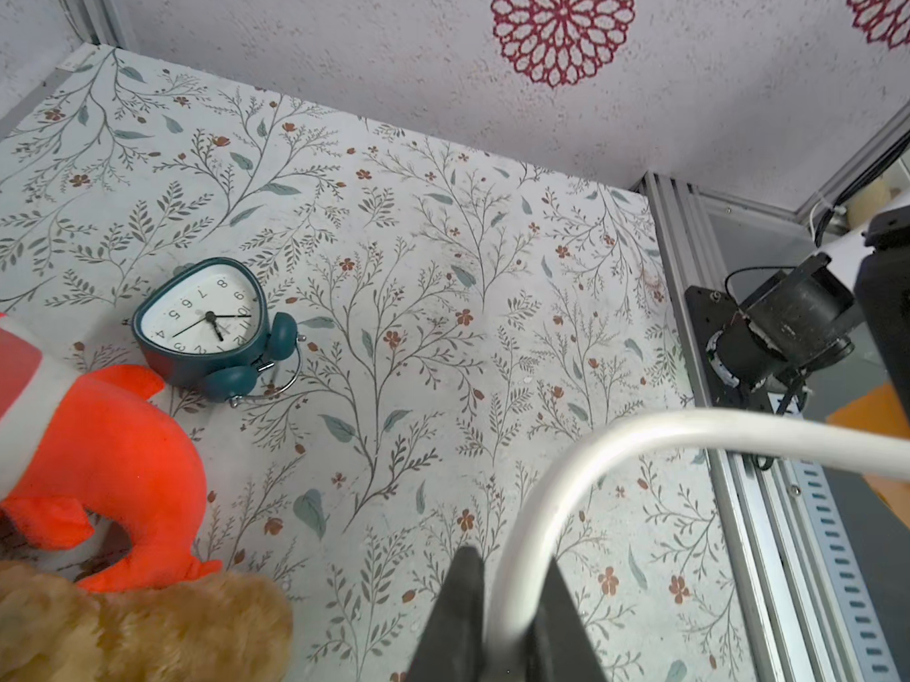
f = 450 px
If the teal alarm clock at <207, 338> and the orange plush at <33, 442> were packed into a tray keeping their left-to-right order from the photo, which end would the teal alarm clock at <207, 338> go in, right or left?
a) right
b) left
a

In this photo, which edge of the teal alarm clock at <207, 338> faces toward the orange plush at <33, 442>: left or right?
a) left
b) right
a

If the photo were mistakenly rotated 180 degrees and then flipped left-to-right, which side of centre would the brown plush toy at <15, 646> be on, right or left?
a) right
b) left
b

